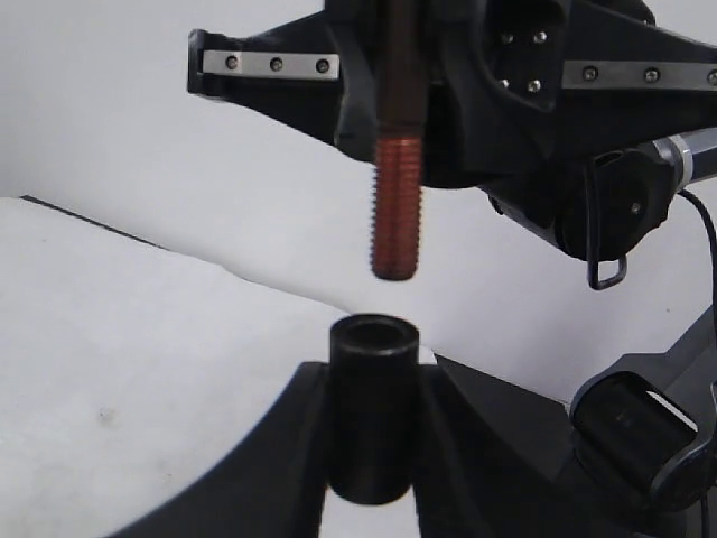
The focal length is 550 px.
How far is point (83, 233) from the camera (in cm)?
71.1
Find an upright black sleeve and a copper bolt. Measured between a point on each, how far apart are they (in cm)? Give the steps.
Upright black sleeve: pixel (372, 420), depth ≈ 10.1 cm
Copper bolt: pixel (394, 214), depth ≈ 10.2 cm
Difference across the image ≈ 3.8 cm
Depth difference = 10.2 - 10.1 = 0.1 cm
Straight-line distance = sqrt(difference across the image^2 + depth difference^2) = sqrt(3.8^2 + 0.1^2) = 3.8 cm
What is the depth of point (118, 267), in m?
0.662
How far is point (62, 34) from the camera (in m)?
0.654
